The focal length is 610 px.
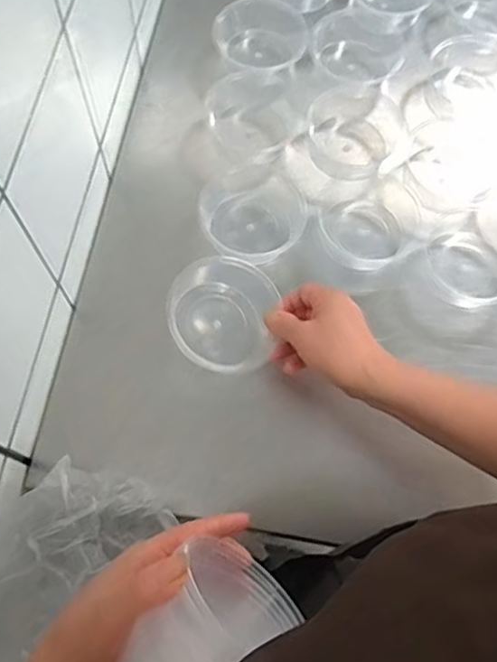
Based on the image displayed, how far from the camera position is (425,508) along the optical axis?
0.553 m

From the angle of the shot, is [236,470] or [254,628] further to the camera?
[236,470]

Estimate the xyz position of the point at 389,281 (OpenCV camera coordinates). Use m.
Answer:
(0.144, -0.051, 0.632)

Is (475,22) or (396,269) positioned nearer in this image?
(396,269)

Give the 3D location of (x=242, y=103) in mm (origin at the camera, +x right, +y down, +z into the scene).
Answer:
(-7, -254, 678)

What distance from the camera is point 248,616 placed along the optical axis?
40.8 centimetres

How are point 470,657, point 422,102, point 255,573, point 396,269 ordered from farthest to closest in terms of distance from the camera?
point 422,102 → point 396,269 → point 255,573 → point 470,657

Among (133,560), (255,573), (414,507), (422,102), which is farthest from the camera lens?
(422,102)

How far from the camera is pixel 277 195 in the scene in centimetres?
64.1

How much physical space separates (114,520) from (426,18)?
66.8 centimetres

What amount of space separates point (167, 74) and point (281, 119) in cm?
14.3

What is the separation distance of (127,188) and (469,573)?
497mm

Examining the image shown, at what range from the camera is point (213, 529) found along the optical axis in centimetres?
41.8

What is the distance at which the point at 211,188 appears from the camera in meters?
0.627

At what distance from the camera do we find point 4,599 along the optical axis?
1.476ft

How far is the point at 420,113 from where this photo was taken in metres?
0.691

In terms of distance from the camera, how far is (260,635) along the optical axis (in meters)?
0.402

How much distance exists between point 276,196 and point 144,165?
0.145m

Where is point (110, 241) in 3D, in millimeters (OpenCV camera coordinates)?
(-144, -94, 637)

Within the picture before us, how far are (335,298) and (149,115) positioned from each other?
0.323 meters

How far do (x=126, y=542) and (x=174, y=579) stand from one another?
0.442 ft

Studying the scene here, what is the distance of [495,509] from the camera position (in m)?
0.347

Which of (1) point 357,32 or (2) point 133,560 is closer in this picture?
(2) point 133,560
